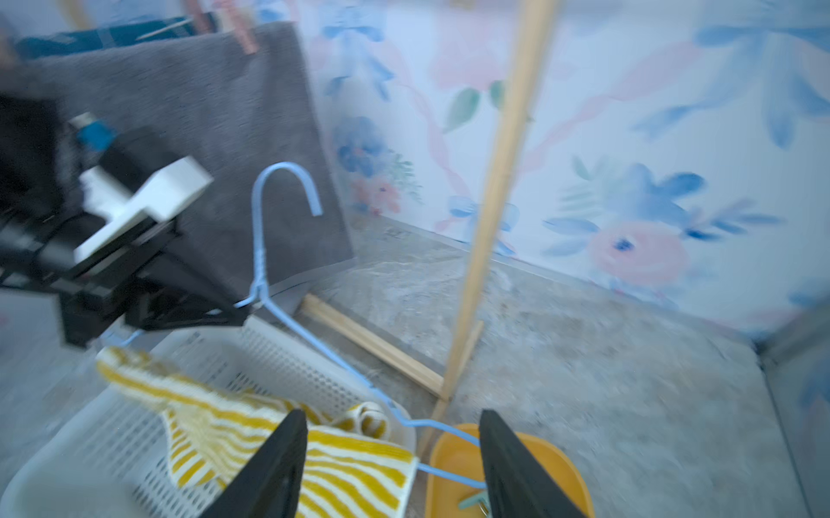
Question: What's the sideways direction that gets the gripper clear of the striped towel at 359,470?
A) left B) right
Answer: B)

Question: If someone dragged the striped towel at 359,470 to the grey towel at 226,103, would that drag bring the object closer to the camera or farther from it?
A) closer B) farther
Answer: B)

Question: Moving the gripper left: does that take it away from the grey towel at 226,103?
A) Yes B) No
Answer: B)

